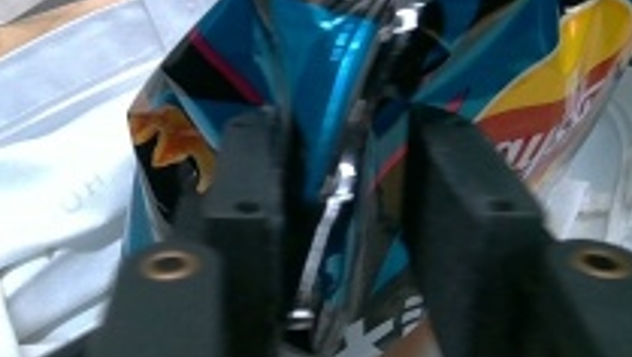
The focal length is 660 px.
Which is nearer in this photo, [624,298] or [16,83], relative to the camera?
[624,298]

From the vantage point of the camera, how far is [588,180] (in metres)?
0.227

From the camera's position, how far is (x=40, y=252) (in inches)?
10.01

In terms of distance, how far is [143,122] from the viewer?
0.493 ft

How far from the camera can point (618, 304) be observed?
6.5cm

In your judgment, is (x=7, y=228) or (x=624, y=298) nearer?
(x=624, y=298)

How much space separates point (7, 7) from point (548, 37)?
353 mm

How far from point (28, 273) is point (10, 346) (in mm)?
31

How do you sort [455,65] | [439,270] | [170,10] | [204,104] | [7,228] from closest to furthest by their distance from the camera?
[439,270]
[455,65]
[204,104]
[7,228]
[170,10]

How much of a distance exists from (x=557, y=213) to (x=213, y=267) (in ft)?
0.568

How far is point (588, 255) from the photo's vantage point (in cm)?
7.3

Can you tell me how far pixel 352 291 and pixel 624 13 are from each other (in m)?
0.096

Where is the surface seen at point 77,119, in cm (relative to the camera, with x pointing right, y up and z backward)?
(-10.3, 2.6, -27.7)

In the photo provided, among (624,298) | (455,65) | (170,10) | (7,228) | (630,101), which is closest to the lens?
(624,298)

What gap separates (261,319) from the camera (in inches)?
3.18

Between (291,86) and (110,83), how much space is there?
7.94 inches

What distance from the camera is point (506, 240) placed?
3.05 inches

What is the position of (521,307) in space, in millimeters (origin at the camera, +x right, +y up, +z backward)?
(24, -15, -80)

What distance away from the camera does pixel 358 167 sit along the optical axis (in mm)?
96

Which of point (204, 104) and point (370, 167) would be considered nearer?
point (370, 167)

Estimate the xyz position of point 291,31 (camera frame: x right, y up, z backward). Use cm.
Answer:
(-0.4, 2.3, -10.1)

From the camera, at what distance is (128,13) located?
27.1 centimetres

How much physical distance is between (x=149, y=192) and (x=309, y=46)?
7.8 cm
